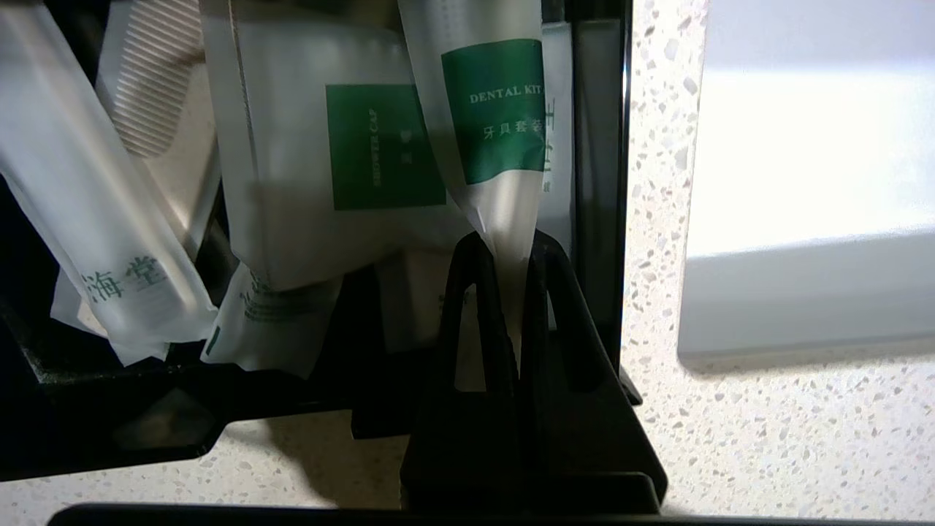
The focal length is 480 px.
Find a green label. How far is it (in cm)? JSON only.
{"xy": [491, 70], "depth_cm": 10.1}
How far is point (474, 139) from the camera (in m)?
0.105
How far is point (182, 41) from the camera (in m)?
0.128
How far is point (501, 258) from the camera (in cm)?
11.1
